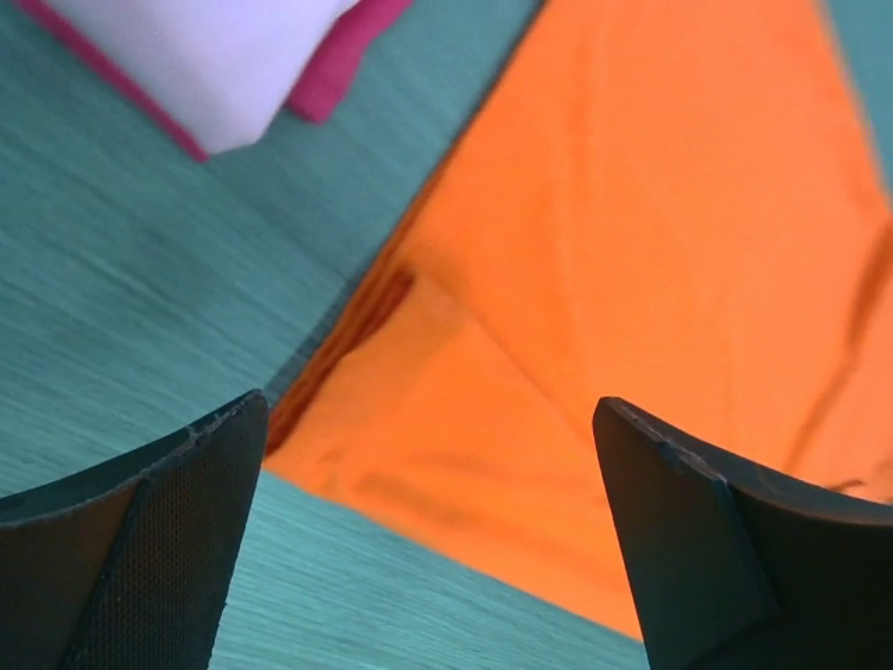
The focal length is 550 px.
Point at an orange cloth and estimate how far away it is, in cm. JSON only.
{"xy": [652, 224], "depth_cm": 27.1}
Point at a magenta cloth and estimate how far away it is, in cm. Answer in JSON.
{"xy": [324, 84], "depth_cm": 16.0}
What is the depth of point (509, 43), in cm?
20.7
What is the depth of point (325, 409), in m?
0.20
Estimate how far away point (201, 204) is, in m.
0.17
